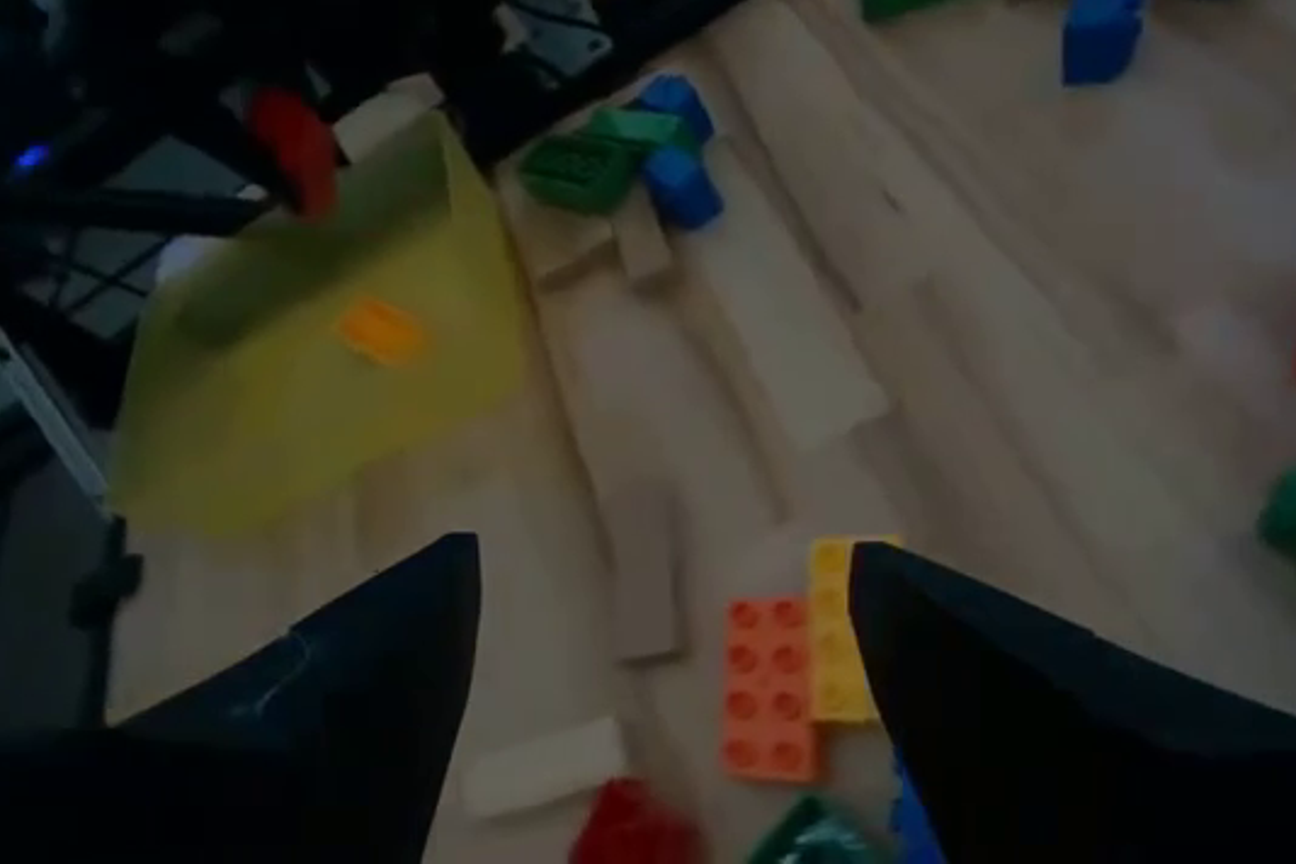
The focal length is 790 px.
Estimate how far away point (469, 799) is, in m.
0.314
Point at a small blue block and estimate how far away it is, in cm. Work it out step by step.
Location: (685, 197)
Edges: (658, 151), (700, 225)
Apparent size = sqrt((700 - 658)^2 + (225 - 151)^2) = 85 px
Real size ≈ 4.4 cm
Depth = focal length * real size / apparent size = 790 * 4.4 / 85 = 40.9 cm
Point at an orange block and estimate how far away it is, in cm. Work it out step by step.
Location: (768, 722)
Edges: (769, 600), (769, 780)
Apparent size = 780 - 600 = 180 px
Real size ≈ 6.1 cm
Depth = focal length * real size / apparent size = 790 * 6.1 / 180 = 26.8 cm
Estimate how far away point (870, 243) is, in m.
0.366
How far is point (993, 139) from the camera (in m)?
0.360
